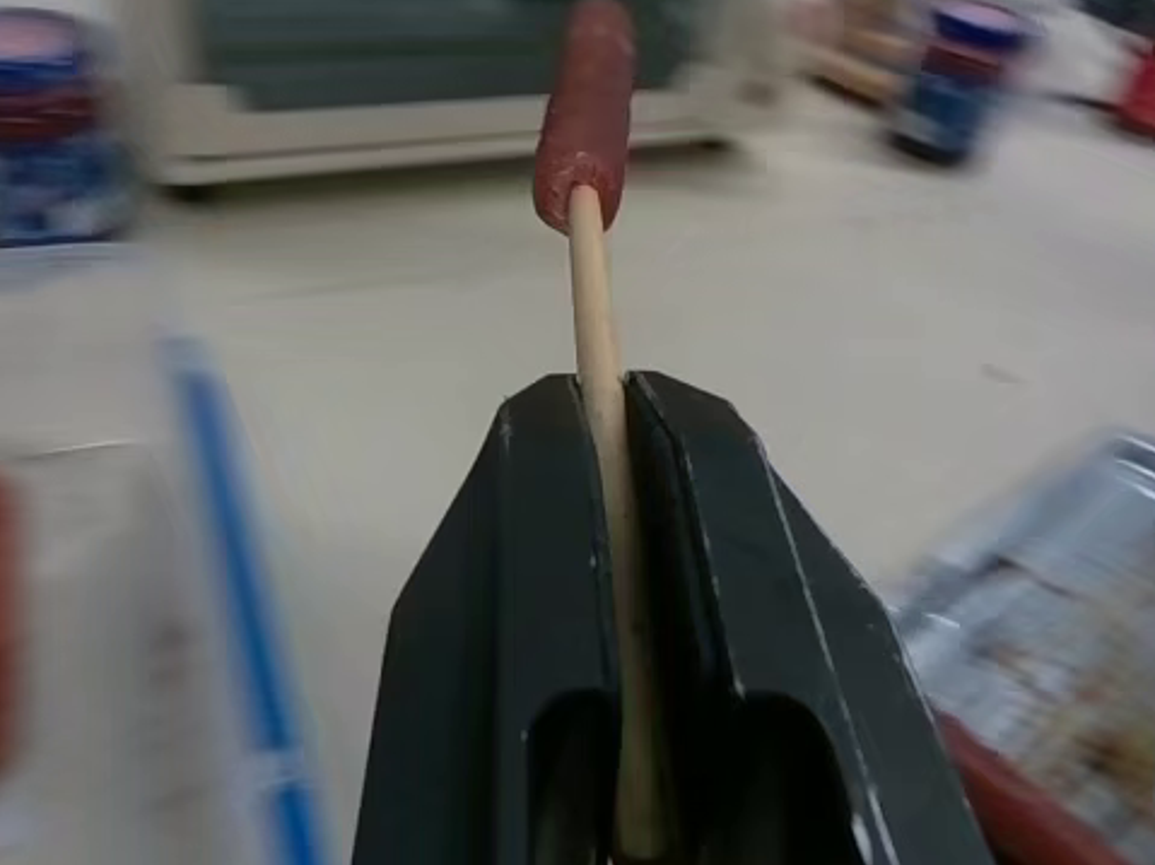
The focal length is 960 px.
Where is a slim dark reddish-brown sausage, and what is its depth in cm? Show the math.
Position in the image: (582, 114)
Edge pixels: (546, 111), (630, 117)
Span in pixels = sqrt((630 - 546)^2 + (117 - 111)^2) = 84 px
True span: about 1.3 cm
Distance = focal length * true span / span in pixels = 960 * 1.3 / 84 = 14.9 cm
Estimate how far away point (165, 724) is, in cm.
21.7
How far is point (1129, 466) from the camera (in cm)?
33.3
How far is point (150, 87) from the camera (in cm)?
35.5
